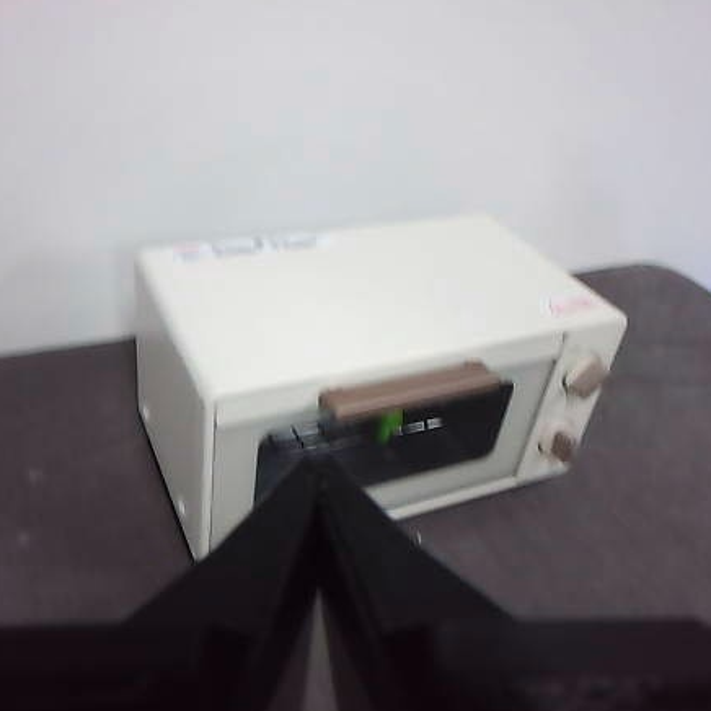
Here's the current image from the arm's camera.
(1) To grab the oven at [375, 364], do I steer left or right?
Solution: right
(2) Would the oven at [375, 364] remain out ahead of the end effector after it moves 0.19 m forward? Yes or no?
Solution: yes
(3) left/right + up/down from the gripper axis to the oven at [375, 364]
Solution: right: 0.041 m / down: 0.131 m
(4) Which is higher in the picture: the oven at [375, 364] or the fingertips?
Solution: the oven at [375, 364]
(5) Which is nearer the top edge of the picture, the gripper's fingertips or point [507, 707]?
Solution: the gripper's fingertips
